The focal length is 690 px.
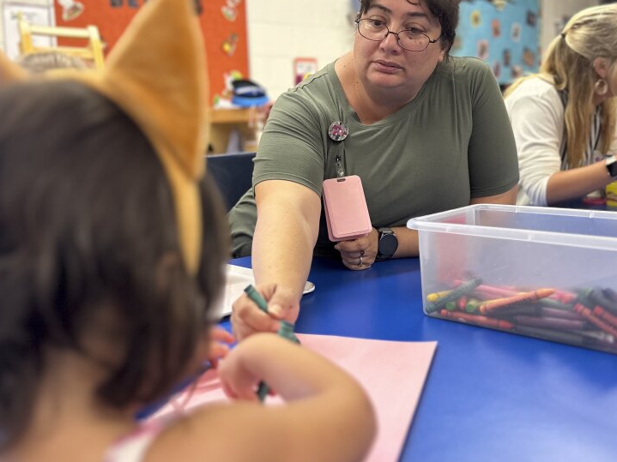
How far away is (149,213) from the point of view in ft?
1.44

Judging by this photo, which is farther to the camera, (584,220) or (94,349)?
(584,220)

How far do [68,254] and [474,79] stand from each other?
48.8 inches

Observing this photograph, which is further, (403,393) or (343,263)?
(343,263)

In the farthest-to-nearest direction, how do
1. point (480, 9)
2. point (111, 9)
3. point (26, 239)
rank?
point (480, 9) > point (111, 9) > point (26, 239)

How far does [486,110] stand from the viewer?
149cm

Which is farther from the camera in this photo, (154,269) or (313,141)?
(313,141)

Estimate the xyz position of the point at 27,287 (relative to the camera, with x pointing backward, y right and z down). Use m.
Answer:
(-0.40, -0.17, 0.03)

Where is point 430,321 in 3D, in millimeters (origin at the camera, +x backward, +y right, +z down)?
(-953, 168, 125)

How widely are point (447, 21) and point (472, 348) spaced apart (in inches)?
32.7

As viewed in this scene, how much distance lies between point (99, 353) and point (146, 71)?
19cm

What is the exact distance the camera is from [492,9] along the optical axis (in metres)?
5.38

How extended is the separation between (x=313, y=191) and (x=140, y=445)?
86cm

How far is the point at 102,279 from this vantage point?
427mm

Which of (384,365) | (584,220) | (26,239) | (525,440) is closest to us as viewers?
(26,239)

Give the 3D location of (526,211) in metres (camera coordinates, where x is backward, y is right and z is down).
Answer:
(-1.14, 0.36, -0.03)

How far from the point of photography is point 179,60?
452 millimetres

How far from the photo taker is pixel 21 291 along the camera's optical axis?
403mm

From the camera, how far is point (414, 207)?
145 centimetres

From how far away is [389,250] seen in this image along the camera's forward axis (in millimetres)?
1337

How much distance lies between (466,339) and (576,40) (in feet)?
5.32

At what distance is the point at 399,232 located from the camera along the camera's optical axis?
4.48ft

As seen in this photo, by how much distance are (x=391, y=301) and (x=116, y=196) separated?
694mm
